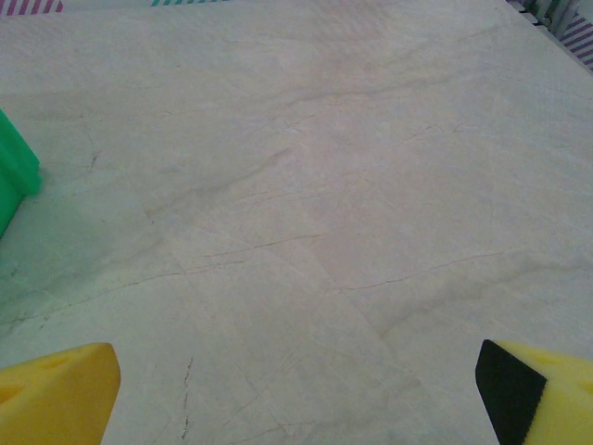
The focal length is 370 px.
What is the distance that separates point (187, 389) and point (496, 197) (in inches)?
7.34

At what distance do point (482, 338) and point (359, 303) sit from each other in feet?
0.176

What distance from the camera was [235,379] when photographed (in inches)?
5.79

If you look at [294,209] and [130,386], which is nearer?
[130,386]

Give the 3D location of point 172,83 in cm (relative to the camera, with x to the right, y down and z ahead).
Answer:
(-9.4, -11.0, 28.4)

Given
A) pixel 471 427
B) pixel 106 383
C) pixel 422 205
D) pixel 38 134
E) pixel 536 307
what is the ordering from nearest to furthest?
pixel 106 383 < pixel 471 427 < pixel 536 307 < pixel 422 205 < pixel 38 134

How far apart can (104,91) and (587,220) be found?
332 millimetres

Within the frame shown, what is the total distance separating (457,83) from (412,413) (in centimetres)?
24.0

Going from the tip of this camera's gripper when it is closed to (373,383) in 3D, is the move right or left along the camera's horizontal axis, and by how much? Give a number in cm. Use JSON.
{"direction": "right", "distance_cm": 3.1}

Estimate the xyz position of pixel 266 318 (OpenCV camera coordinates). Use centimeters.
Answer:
(-1.2, 4.2, 16.3)

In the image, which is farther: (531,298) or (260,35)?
(260,35)

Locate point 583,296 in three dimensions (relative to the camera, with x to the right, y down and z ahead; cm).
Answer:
(13.4, 3.3, 16.6)

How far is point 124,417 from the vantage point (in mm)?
139

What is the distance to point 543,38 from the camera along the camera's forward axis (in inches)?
12.48

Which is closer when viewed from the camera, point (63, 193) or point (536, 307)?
point (536, 307)

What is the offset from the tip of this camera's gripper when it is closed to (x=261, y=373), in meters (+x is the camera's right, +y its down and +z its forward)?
(-0.014, 0.026, 0.055)

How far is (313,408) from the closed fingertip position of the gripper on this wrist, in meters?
0.059

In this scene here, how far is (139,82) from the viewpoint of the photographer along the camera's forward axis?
0.941 ft

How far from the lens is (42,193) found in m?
0.214

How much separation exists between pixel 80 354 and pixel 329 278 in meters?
0.114

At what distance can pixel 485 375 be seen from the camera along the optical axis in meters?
0.091

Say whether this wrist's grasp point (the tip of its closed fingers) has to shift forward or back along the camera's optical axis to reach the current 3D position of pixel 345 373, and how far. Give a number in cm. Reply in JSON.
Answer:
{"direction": "forward", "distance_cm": 5.5}

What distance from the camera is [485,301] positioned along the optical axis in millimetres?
165

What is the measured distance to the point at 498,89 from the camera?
0.270 meters

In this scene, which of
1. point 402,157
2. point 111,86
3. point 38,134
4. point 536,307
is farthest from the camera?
point 111,86

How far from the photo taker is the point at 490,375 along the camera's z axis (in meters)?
0.089

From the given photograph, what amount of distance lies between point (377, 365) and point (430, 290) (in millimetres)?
45
